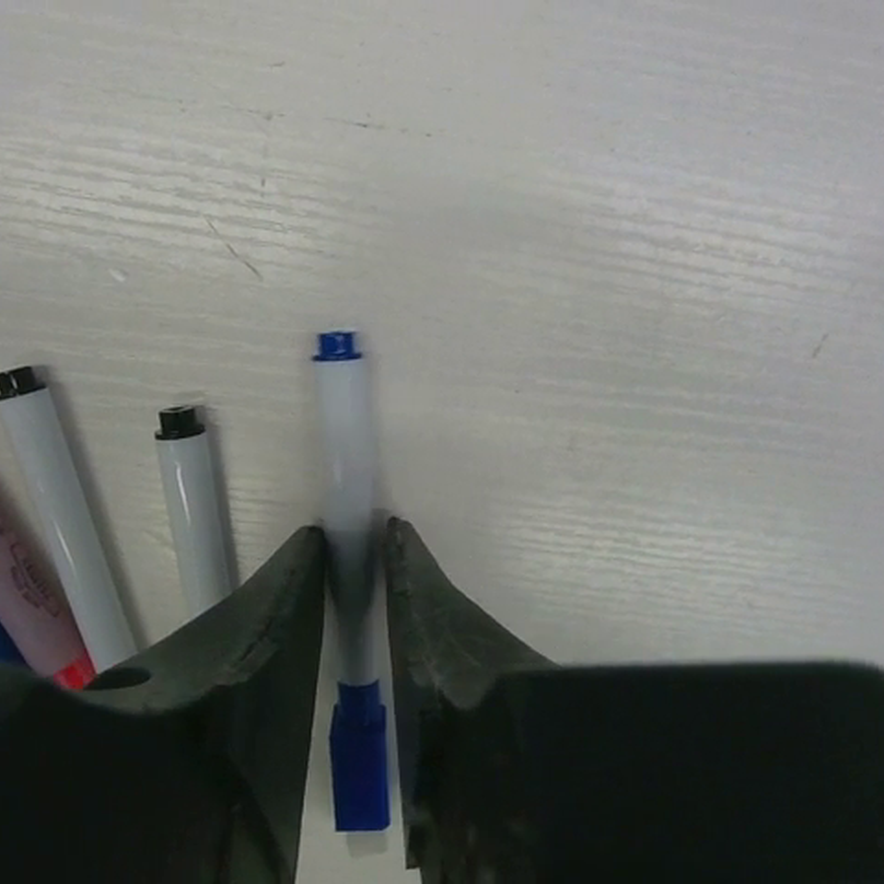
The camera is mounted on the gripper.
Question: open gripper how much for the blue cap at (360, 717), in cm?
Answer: 1.2cm.

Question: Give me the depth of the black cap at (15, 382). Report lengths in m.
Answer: 0.137m.

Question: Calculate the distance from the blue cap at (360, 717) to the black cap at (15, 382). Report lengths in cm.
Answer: 9.6cm.

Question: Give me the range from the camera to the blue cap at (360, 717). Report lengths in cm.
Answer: 15.2cm.

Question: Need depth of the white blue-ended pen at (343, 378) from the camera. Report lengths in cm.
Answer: 13.8cm.

